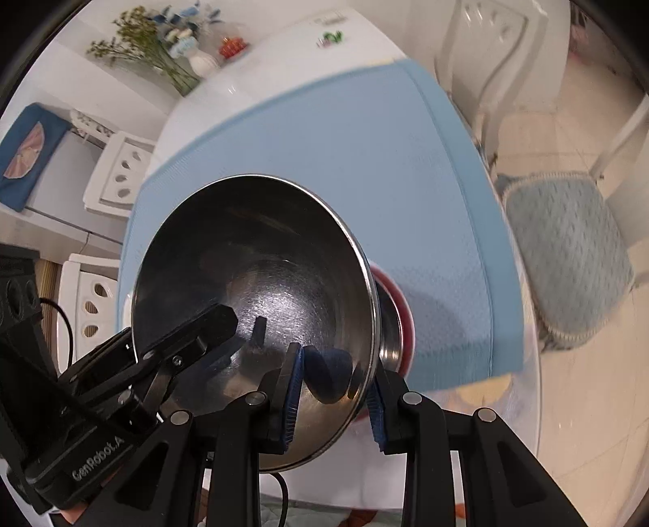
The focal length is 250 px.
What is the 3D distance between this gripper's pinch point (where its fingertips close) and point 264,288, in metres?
0.051

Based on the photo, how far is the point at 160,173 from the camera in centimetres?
48.6

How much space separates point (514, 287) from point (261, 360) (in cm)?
22.0

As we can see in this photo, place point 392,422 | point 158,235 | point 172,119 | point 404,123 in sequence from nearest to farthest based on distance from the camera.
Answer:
point 392,422, point 158,235, point 404,123, point 172,119

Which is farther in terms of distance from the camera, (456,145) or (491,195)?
(456,145)

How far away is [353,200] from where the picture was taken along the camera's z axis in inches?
10.43

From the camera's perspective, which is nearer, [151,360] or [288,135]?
[151,360]

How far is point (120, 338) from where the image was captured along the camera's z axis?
0.112 metres

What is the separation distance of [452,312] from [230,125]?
0.508m

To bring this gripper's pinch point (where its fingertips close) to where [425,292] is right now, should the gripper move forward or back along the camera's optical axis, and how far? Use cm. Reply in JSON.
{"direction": "forward", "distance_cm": 8.9}

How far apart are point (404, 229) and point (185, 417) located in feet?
0.774

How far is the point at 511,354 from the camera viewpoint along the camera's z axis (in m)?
0.175

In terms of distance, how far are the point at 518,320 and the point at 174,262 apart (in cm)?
26.7

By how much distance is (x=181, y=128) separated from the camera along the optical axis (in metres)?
0.544

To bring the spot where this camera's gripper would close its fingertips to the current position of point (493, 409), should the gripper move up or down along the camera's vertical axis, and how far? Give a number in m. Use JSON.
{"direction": "down", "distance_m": 0.077}

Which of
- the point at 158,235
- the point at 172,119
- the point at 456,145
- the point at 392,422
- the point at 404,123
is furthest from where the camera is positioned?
the point at 172,119

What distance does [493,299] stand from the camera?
191 millimetres

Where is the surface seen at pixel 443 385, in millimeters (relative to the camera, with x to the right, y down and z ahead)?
(105, 89, 195)

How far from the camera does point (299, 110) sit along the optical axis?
1.095 feet

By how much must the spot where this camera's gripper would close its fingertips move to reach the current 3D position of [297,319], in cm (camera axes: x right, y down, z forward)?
(-1.6, -2.0, 0.0)

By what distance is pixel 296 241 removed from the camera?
4.70 inches

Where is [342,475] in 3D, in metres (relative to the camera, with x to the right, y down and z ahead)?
(0.017, 0.207, 0.216)

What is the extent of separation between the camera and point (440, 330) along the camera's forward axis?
20.6 centimetres

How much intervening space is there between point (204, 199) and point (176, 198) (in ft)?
1.387

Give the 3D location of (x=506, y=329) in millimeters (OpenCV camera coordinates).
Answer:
(163, 39, 180)

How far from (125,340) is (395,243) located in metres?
0.240

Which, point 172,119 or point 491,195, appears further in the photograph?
point 172,119
